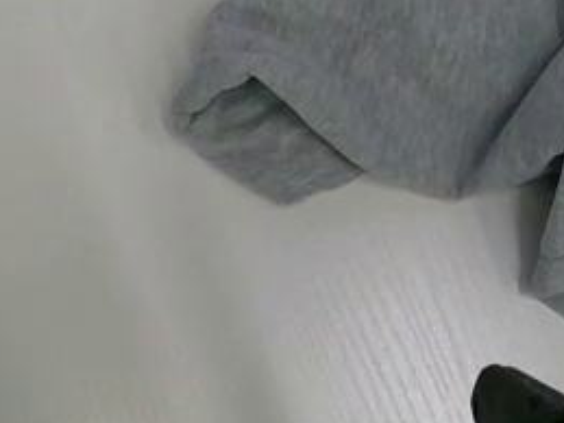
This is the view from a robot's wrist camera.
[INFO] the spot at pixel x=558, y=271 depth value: 13.2 inches
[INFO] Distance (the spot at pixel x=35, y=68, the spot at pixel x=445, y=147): 6.9 inches
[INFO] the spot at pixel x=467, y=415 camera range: 13.5 inches
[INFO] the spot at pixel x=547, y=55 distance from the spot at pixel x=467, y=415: 5.8 inches
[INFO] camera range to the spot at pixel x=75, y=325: 13.6 inches
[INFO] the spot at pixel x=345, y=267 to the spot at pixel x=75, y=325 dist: 4.5 inches
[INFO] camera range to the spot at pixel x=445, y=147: 13.7 inches
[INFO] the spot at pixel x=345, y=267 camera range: 13.8 inches
